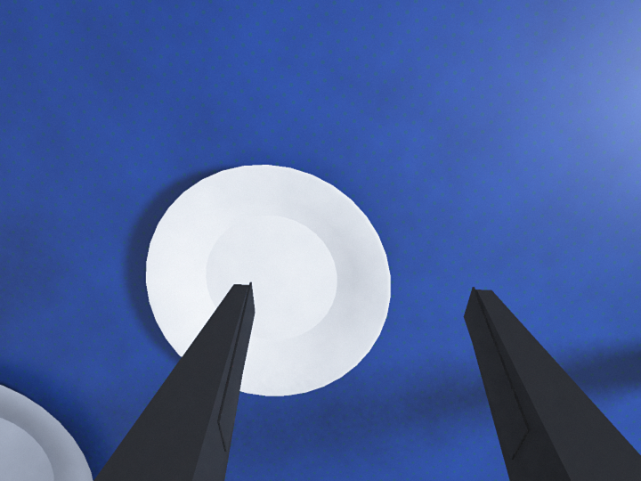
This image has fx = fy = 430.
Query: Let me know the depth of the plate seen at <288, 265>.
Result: Approx. 34.4 cm
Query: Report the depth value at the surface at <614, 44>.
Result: Approx. 29.2 cm
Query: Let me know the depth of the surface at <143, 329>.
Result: Approx. 37.2 cm
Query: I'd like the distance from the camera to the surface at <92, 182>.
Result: Approx. 33.9 cm
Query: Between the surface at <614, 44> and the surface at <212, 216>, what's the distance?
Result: Approx. 31.1 cm
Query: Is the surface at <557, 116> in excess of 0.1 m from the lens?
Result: Yes
